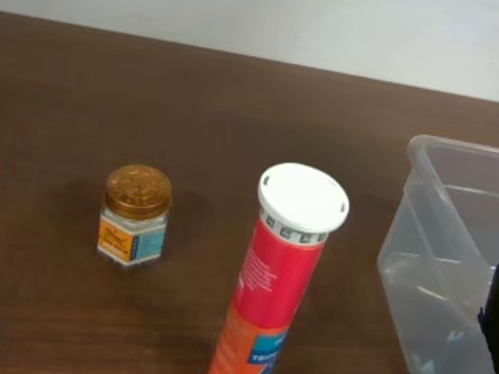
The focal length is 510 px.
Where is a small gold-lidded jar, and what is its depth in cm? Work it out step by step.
Position in the image: (138, 185)
Endpoints: (127, 265), (142, 166)
Size in pixels = √((142 − 127)² + (265 − 166)²) = 100 px
True size ≈ 6.1 cm
Depth = focal length × true size / size in pixels = 510 × 6.1 / 100 = 31.1 cm
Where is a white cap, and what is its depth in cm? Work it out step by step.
Position in the image: (301, 196)
Endpoints: (261, 177), (343, 218)
Size in pixels = √((343 − 261)² + (218 − 177)²) = 92 px
True size ≈ 3.3 cm
Depth = focal length × true size / size in pixels = 510 × 3.3 / 92 = 18.3 cm
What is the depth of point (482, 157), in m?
0.331
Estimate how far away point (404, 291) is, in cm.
31.5
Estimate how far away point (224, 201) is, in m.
0.393
